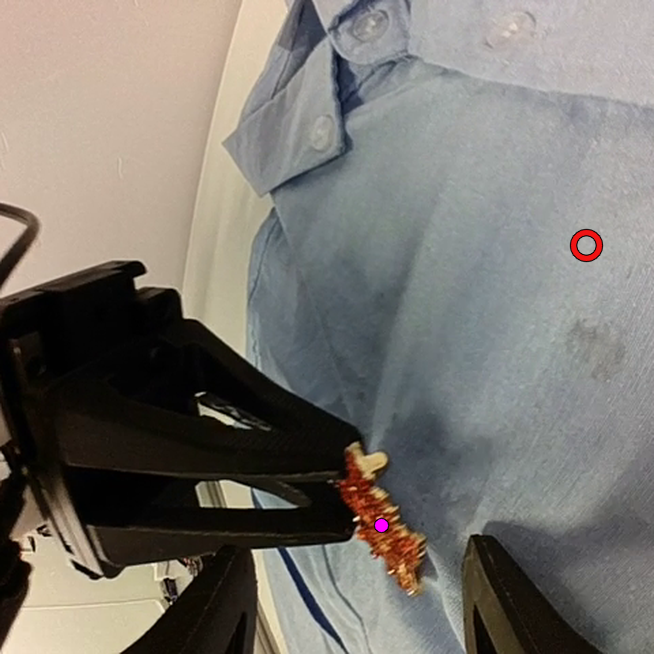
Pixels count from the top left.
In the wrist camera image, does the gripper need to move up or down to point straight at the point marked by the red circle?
up

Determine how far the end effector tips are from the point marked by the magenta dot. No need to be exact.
2 cm

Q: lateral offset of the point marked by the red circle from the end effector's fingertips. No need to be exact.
4 cm to the right

